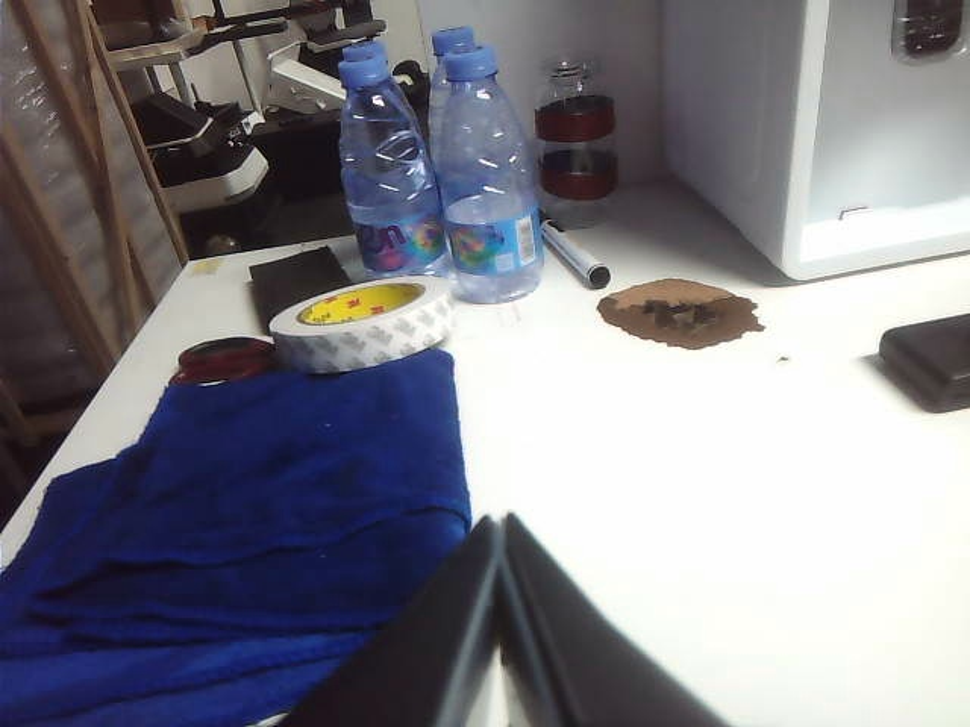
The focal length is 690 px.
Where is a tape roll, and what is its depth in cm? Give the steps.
Pixel: (369, 324)
Edges: (276, 345), (452, 305)
Apparent span = sqrt((452 - 276)^2 + (345 - 305)^2) = 180 px
Real span ≈ 11.1 cm
Distance from the camera = focal length * real span / apparent span = 690 * 11.1 / 180 = 42.5 cm
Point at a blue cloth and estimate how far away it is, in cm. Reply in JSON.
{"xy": [197, 574], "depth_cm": 27.8}
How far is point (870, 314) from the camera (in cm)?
41.1
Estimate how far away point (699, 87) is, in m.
0.529
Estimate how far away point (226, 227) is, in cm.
229.5
